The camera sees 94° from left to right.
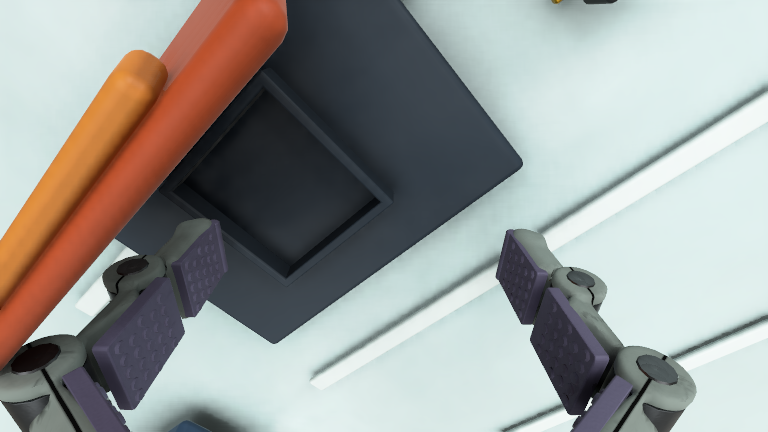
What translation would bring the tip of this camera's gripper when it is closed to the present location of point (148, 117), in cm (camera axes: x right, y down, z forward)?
(-2.1, -2.4, -9.6)

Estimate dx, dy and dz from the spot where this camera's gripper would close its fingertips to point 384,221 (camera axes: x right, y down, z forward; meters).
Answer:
(0.008, -0.010, 0.017)

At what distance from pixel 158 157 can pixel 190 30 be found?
3.4 cm

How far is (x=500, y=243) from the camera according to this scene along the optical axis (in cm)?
17.8

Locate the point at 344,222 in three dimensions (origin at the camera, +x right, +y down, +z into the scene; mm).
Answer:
(-17, 3, 156)

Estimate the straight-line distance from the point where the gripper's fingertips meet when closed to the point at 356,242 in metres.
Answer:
0.023

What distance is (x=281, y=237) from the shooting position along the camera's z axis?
0.162m

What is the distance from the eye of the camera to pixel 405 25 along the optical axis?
0.390ft

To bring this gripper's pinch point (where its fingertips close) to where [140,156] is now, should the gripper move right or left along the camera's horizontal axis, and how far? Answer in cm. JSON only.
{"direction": "left", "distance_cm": 2.3}

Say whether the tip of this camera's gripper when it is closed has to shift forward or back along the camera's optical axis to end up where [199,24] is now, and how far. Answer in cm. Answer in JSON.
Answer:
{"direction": "back", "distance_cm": 8.3}

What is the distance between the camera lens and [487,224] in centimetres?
17.3

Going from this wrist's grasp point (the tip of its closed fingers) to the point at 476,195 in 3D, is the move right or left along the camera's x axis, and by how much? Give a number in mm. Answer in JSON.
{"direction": "right", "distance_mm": 46}

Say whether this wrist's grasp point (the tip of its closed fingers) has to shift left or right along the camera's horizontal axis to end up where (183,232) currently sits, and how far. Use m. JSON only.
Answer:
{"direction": "left", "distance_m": 0.060}

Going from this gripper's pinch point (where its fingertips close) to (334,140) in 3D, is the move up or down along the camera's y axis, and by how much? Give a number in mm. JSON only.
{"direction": "up", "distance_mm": 40}

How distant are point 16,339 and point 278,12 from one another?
2.85 inches

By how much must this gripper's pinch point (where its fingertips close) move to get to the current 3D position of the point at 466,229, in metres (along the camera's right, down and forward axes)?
(0.048, -0.006, 0.036)

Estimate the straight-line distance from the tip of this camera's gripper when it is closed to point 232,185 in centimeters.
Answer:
6.2

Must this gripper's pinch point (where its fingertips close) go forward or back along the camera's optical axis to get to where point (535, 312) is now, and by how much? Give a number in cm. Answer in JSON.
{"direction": "back", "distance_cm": 2.1}

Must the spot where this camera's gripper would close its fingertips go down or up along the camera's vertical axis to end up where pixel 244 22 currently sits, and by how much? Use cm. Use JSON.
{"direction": "up", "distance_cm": 3.2}
